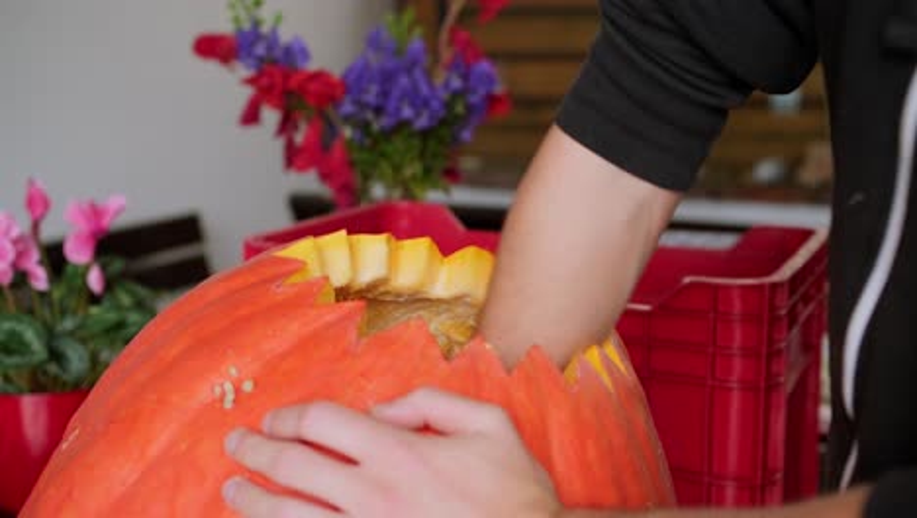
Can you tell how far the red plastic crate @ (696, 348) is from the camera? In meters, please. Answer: Its depth is about 1.397 meters.
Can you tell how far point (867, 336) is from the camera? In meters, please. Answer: Its depth is about 1.092 meters.
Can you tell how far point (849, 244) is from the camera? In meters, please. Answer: Its depth is about 1.108 meters.
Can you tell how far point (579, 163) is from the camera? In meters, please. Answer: Its depth is about 1.217 meters.
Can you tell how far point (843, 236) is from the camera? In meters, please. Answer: Its depth is about 1.114 meters.
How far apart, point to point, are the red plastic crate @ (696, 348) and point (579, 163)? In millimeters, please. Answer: Approximately 244 millimeters.
